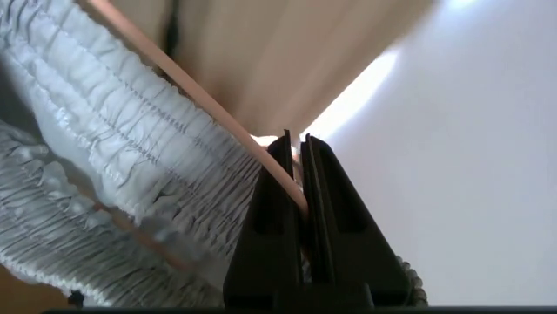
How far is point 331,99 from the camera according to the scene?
1162 millimetres

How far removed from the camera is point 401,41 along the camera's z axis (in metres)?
0.868
